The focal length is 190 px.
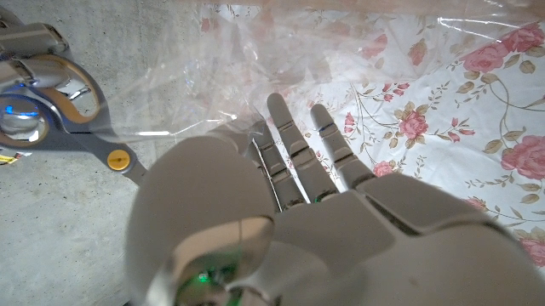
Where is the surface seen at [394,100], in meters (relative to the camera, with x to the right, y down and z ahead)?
(0.321, -0.134, 0.480)

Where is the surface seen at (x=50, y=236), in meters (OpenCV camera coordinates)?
(-0.887, 0.296, 0.773)

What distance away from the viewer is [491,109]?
0.380 meters

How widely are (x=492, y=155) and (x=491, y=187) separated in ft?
0.213

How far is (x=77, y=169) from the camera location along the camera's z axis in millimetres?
760

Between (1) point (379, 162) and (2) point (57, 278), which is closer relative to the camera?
(1) point (379, 162)

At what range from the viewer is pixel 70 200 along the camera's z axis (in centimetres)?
78.0

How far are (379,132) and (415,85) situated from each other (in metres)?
0.125

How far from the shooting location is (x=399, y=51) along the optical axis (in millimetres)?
441

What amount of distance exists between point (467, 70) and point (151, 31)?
1.041 meters

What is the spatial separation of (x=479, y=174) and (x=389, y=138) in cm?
18.2

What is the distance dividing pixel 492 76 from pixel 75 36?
112.3 centimetres

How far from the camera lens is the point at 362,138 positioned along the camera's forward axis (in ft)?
1.807

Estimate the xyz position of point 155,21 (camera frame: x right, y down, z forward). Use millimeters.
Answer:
(-475, -529, 797)

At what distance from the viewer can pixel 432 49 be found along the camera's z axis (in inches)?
16.42

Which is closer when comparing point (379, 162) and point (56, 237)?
point (379, 162)

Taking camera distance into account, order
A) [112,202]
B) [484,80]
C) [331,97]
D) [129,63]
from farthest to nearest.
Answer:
[112,202], [129,63], [331,97], [484,80]

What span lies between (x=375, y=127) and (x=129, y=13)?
947 mm

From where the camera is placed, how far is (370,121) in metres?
0.526

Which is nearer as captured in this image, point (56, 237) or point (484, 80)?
point (484, 80)

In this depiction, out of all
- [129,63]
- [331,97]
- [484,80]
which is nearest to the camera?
[484,80]

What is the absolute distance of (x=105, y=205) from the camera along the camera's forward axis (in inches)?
35.39

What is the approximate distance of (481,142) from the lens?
39.9 centimetres
